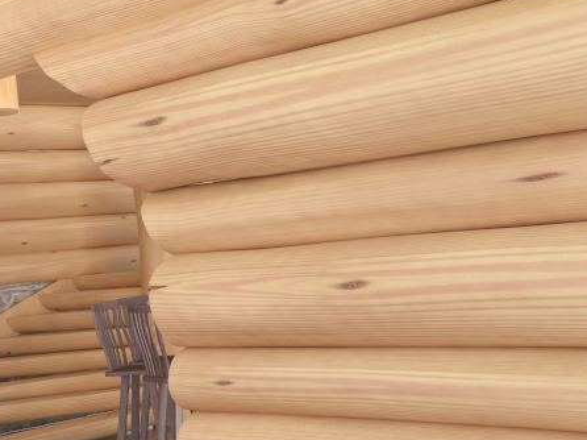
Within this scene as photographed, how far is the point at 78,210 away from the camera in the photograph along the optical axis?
12.0 m

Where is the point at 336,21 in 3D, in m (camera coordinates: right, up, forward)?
(0.18, 0.81, 4.80)

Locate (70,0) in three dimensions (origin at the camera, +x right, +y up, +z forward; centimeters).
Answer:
(-114, 112, 602)

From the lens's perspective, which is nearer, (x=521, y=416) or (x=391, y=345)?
(x=521, y=416)

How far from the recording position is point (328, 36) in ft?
16.1

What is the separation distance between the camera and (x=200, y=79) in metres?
5.39

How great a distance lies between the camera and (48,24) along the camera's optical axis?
20.4 feet

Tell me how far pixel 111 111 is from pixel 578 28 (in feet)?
8.80

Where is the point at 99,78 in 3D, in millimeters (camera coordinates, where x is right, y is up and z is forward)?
(-988, 720, 5990)

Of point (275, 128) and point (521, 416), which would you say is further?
point (275, 128)

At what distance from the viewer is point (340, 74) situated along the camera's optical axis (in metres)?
4.66

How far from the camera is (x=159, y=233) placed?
574 centimetres

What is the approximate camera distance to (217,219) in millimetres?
5419

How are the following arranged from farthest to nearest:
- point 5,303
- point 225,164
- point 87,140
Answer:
point 5,303 > point 87,140 > point 225,164

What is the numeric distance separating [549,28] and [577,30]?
115 mm

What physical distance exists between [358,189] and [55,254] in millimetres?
7493

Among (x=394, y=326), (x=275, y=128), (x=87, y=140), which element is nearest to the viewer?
(x=394, y=326)

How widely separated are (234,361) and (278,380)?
1.07ft

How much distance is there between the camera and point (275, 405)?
5119 millimetres

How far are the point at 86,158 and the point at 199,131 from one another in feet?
23.2

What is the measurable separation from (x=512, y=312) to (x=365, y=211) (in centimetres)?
88

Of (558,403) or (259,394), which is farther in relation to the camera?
(259,394)

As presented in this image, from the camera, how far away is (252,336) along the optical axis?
5.24m
